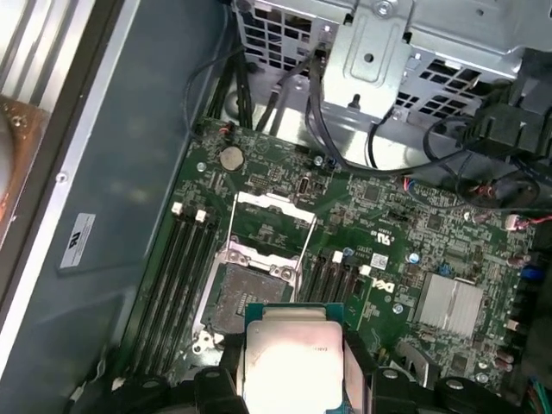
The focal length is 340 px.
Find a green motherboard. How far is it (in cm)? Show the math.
Position in the image: (385, 254)
Edges: (155, 242), (498, 350)
Size in the image = sqrt((498 - 155)^2 + (350 - 242)^2) = 360 px
Actual size: about 30.1 cm
Distance from the camera = focal length * actual size / size in the image = 340 * 30.1 / 360 = 28.4 cm
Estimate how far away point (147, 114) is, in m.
0.21
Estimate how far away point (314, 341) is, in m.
0.15
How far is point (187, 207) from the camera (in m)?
0.28
